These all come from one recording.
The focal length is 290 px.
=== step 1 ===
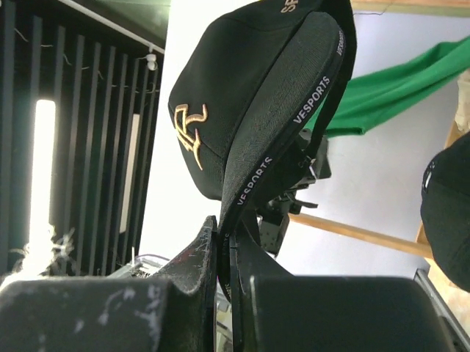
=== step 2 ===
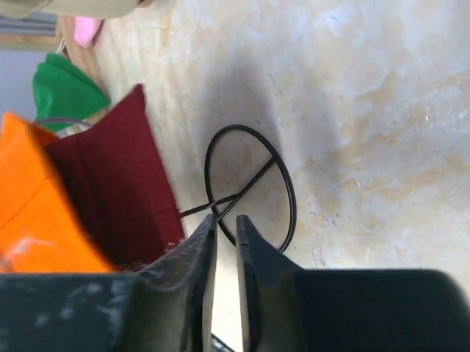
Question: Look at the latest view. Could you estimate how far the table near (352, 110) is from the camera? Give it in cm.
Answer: About 18.6 centimetres.

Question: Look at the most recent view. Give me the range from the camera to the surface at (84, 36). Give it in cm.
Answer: Close to 58.1 centimetres.

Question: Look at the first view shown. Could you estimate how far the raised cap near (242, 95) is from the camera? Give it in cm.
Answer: Around 14.5 centimetres.

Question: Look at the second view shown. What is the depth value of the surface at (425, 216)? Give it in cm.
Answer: 16.5 centimetres from the camera.

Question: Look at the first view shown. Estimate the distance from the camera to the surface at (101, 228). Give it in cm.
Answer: It's 259.1 centimetres away.

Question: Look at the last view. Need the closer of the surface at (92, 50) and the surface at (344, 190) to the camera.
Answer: I'd say the surface at (344, 190).

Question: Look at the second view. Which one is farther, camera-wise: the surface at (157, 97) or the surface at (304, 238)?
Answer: The surface at (157, 97) is the more distant one.

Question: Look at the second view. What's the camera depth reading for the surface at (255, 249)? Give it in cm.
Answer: Estimated at 9.5 centimetres.

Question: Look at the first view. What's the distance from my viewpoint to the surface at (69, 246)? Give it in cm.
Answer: Its depth is about 227.3 centimetres.

